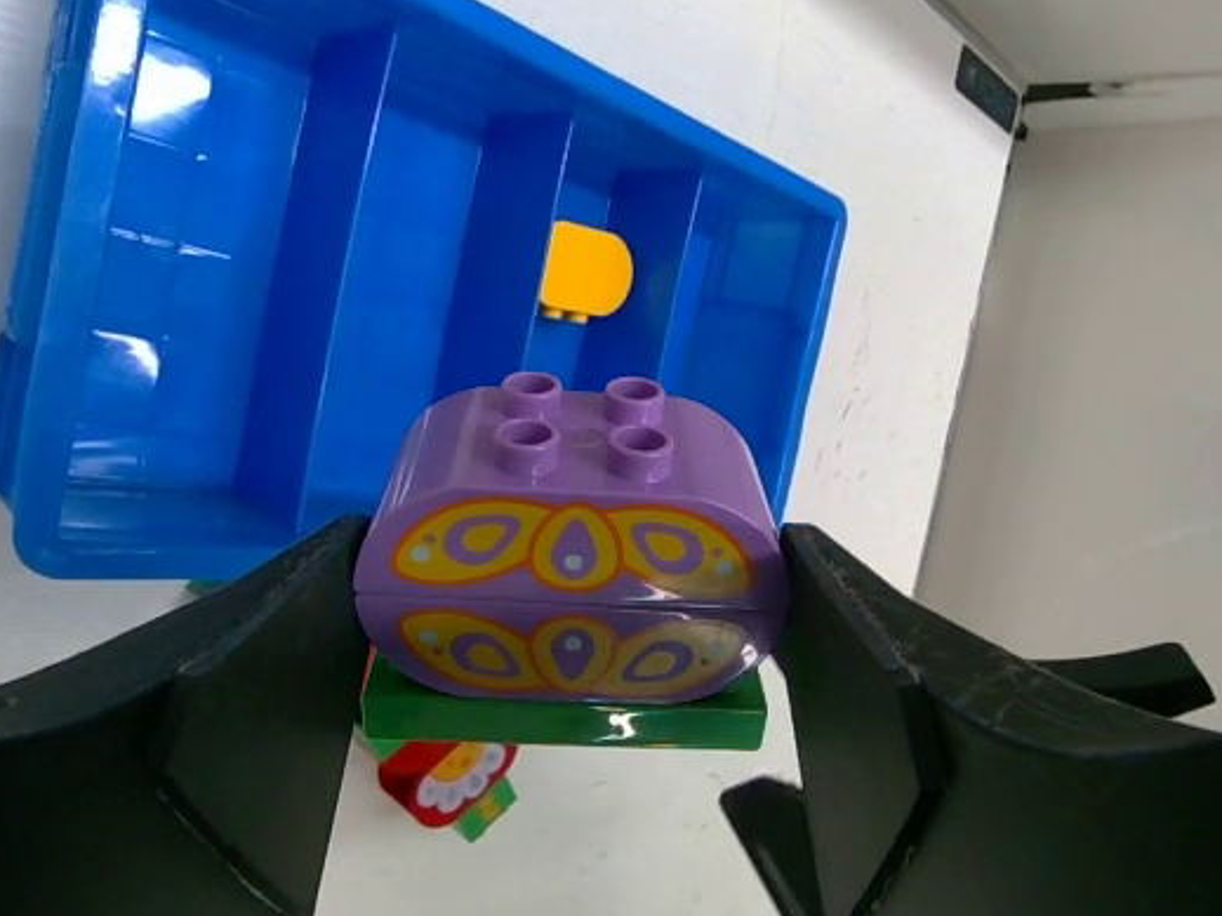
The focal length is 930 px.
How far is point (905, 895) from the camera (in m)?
0.08
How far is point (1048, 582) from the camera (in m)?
0.81
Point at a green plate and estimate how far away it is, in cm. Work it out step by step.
Position in the image: (403, 709)
Opposite edges: (363, 697), (763, 712)
Size in pixels = sqrt((763 - 363)^2 + (712 - 697)^2) = 400 px
Actual size ≈ 6.2 cm
Distance from the camera = focal length * actual size / size in pixels = 930 * 6.2 / 400 = 14.4 cm
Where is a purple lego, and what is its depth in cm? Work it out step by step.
Position in the image: (570, 545)
Opposite edges: (370, 530), (774, 544)
Size in pixels = sqrt((774 - 370)^2 + (544 - 530)^2) = 404 px
Actual size ≈ 5.7 cm
Distance from the camera = focal length * actual size / size in pixels = 930 * 5.7 / 404 = 13.1 cm
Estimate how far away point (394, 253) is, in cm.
39.0
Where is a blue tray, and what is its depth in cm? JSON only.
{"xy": [309, 158], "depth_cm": 34.3}
